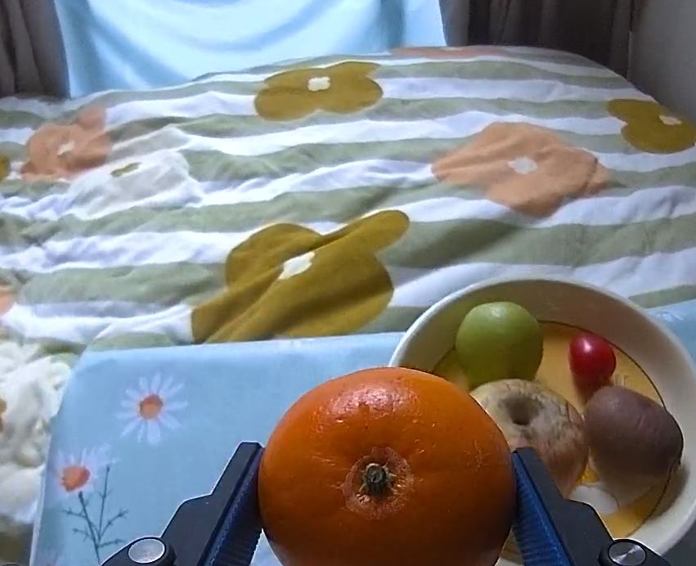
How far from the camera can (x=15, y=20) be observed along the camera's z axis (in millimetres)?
1029

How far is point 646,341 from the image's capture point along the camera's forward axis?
28.6 cm

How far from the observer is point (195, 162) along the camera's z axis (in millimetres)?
857

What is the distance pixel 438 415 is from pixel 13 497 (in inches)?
23.77

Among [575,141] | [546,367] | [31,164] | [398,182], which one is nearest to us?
[546,367]

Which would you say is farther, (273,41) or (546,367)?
(273,41)

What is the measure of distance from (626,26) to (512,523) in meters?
1.510

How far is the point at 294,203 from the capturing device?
764 millimetres

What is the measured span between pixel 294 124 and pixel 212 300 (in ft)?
1.401

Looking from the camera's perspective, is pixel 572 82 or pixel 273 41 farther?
pixel 273 41

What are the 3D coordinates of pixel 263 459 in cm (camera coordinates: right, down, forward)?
(-1.8, 3.7, 10.2)

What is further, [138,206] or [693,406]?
[138,206]

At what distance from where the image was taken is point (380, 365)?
32.5 centimetres

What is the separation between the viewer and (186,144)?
896 millimetres

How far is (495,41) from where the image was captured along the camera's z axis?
1.290m

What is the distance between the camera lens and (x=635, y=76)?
1202mm

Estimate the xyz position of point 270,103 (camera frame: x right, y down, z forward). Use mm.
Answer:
(-161, -365, 974)

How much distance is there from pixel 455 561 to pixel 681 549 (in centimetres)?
23.3

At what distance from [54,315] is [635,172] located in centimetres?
96.4

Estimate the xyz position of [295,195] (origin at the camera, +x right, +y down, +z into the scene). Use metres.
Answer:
(-0.082, -0.135, 0.773)

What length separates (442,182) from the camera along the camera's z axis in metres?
0.764

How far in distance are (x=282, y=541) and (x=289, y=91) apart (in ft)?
3.351

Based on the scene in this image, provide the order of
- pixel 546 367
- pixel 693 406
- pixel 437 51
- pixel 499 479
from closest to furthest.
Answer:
pixel 499 479 < pixel 693 406 < pixel 546 367 < pixel 437 51
